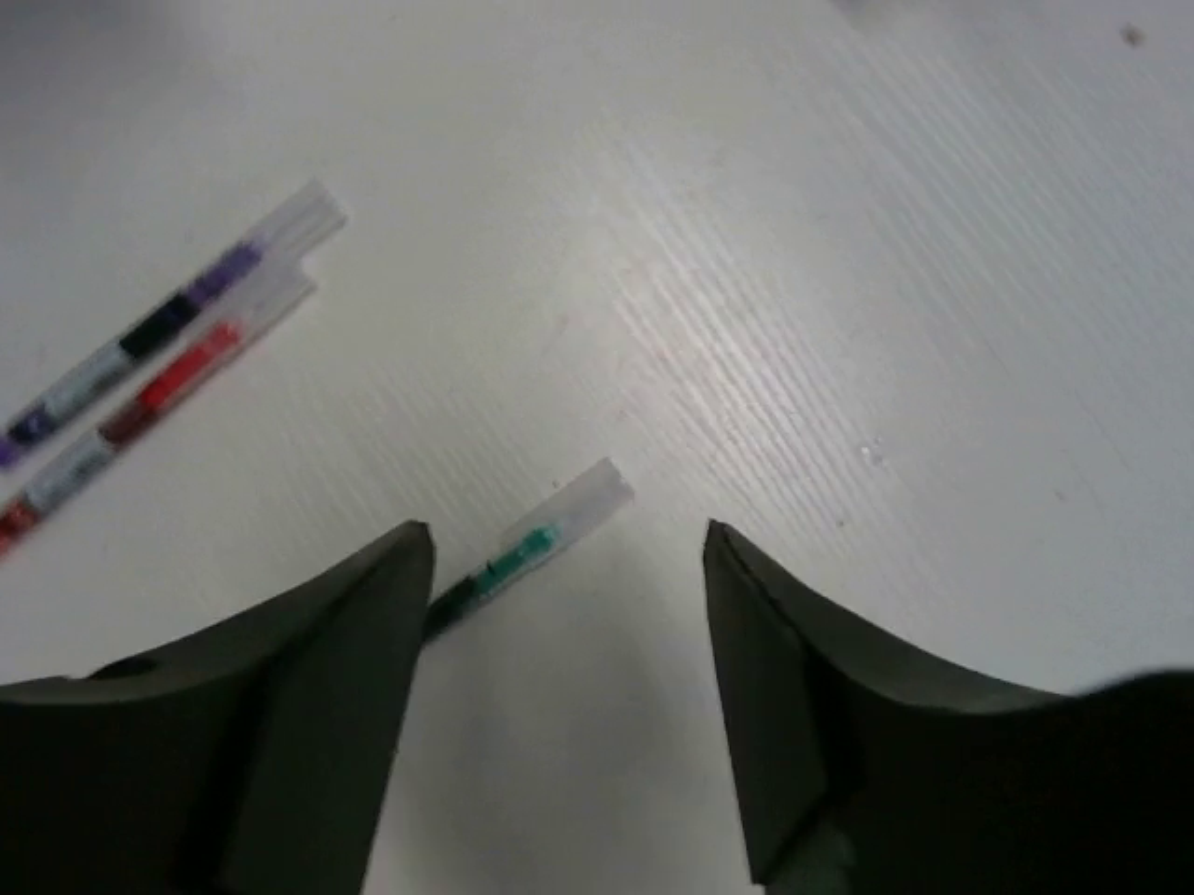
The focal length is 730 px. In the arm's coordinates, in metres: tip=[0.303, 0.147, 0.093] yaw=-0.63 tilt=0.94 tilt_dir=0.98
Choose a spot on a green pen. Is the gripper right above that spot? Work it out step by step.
Green pen: pixel (513, 556)
Going straight down, the gripper lands at: (589, 525)
Gap right in the picture ≈ -0.023 m
Gap up in the picture ≈ -0.009 m
Picture right, in the arm's axes = (cos(yaw), sin(yaw)) = (cos(-0.63), sin(-0.63)) = (0.808, -0.589)
Picture up, in the arm's axes = (-sin(yaw), cos(yaw)) = (0.589, 0.808)
Move = gap right × picture right + gap up × picture up = -0.023 × (0.808, -0.589) + (-0.009) × (0.589, 0.808) = (-0.024, 0.006) m
Target = tip + move = (0.303, 0.147) + (-0.024, 0.006) = (0.279, 0.153) m
Distance to move = √((-0.024)² + 0.006²) = 0.025 m
Lined up (within 0.02 m)? 0.025 ≥ 0.02, so no
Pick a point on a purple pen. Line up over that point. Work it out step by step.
Purple pen: pixel (193, 304)
Going straight down, the gripper lands at: (589, 525)
Gap right in the picture ≈ -0.127 m
Gap up in the picture ≈ 0.069 m
Picture right, in the arm's axes = (cos(yaw), sin(yaw)) = (cos(-0.63), sin(-0.63)) = (0.808, -0.589)
Picture up, in the arm's axes = (-sin(yaw), cos(yaw)) = (0.589, 0.808)
Move = gap right × picture right + gap up × picture up = -0.127 × (0.808, -0.589) + 0.069 × (0.589, 0.808) = (-0.062, 0.131) m
Target = tip + move = (0.303, 0.147) + (-0.062, 0.131) = (0.241, 0.278) m
Distance to move = √((-0.062)² + 0.131²) = 0.145 m
Already lined up (within 0.02 m)? 0.145 ≥ 0.02, so no
